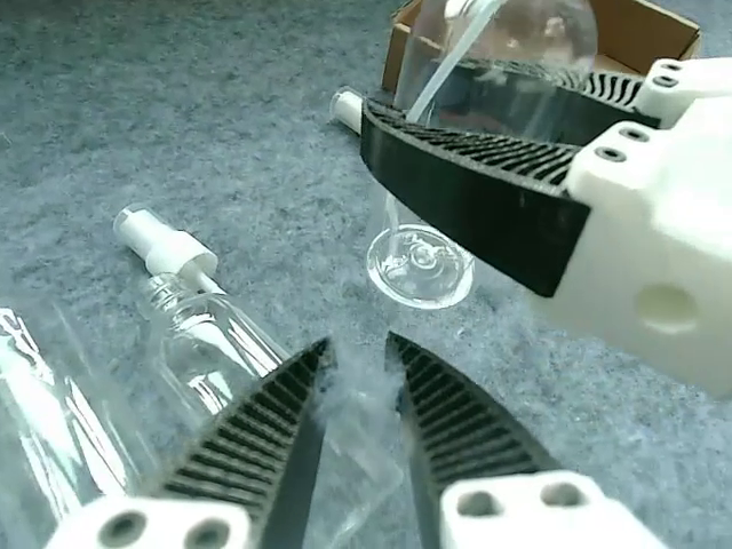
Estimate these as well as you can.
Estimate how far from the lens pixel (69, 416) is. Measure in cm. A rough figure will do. Approx. 18 cm
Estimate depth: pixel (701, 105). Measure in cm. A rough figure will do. Approx. 10 cm
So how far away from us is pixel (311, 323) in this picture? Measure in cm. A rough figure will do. Approx. 22 cm
